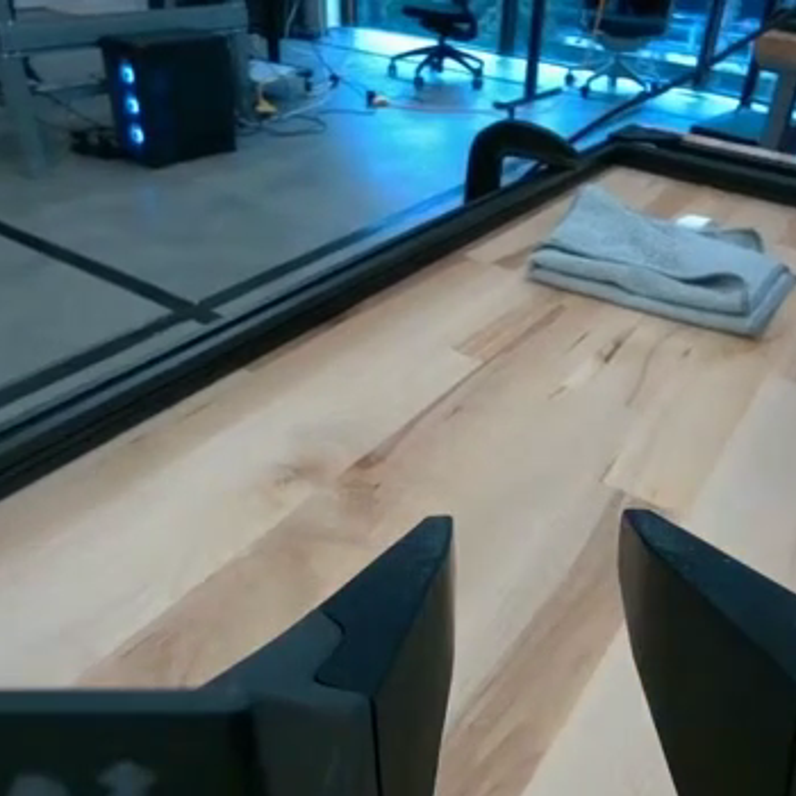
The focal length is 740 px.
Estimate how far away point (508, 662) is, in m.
0.24
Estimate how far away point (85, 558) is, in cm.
26.9
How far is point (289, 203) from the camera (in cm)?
298.6
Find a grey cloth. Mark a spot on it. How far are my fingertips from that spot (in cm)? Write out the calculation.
Where the fingertips would meet: at (535, 545), depth ≈ 11.0 cm
Grey cloth: at (699, 276), depth ≈ 47.3 cm
Forward = object depth − fingertip depth = 47.3 − 11.0 = 36.3 cm
Right of the fingertips ≈ 13.9 cm
Down from the fingertips ≈ -11.0 cm
Straight-line distance = √(forward² + right² + down²) = √(36.3² + 13.9² + (-11.0)²) = 40.4 cm
